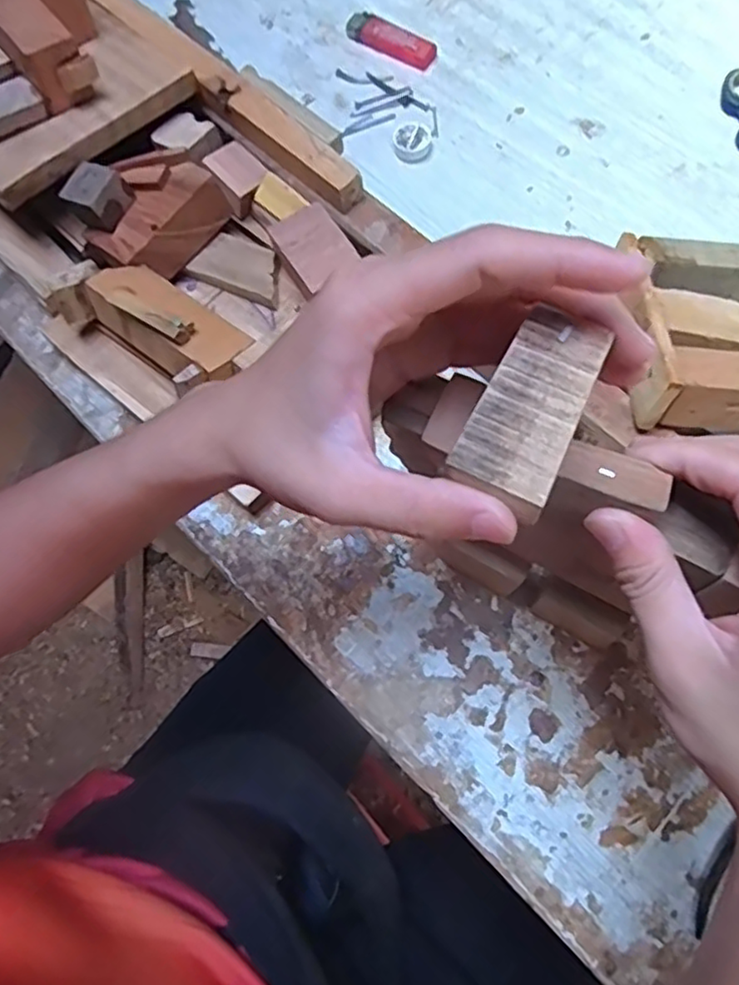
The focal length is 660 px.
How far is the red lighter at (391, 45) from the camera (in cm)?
56.7
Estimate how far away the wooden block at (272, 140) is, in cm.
46.7
